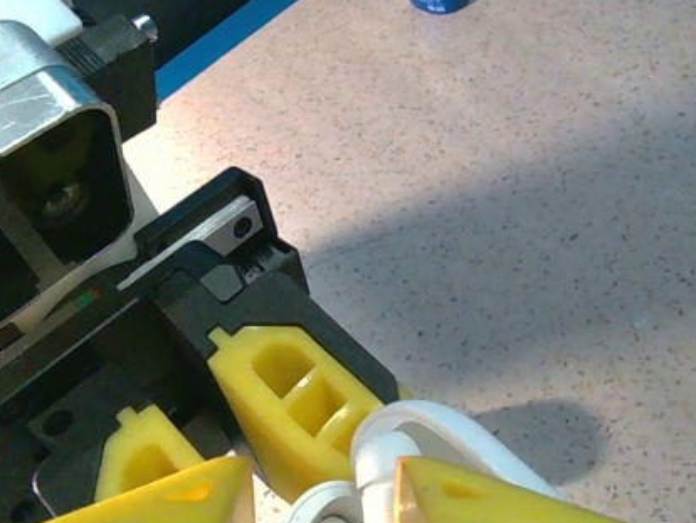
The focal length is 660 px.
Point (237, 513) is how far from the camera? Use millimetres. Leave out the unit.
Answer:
79
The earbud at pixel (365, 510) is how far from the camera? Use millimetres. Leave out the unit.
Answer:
106
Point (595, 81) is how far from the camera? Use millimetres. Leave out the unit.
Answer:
447
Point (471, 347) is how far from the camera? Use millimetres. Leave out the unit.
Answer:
373
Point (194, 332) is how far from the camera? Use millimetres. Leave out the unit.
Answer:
134
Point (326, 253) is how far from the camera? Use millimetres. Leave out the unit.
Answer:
450
